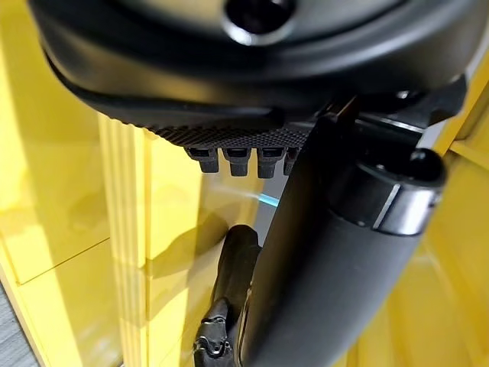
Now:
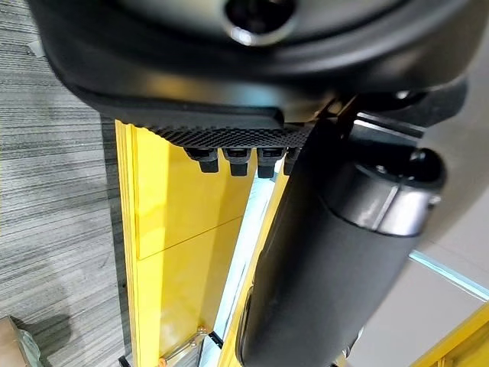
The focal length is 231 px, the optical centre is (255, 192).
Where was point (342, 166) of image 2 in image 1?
on the gripper
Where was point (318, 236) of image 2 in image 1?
on the gripper
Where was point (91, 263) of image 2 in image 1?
out of view
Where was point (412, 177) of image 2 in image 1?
on the gripper
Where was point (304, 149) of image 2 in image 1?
on the gripper
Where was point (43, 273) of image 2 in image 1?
out of view
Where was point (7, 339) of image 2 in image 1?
out of view
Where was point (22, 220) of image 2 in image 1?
out of view
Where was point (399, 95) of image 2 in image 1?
on the gripper
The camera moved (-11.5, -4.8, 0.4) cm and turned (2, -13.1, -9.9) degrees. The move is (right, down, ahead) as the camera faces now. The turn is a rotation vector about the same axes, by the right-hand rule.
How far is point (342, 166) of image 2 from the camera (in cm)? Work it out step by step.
Same point in image 1: it moves with the camera, so can't triangulate
Estimated depth ~ 6.2 cm
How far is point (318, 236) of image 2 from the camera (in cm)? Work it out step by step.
Same point in image 1: it moves with the camera, so can't triangulate
Estimated depth ~ 7.0 cm
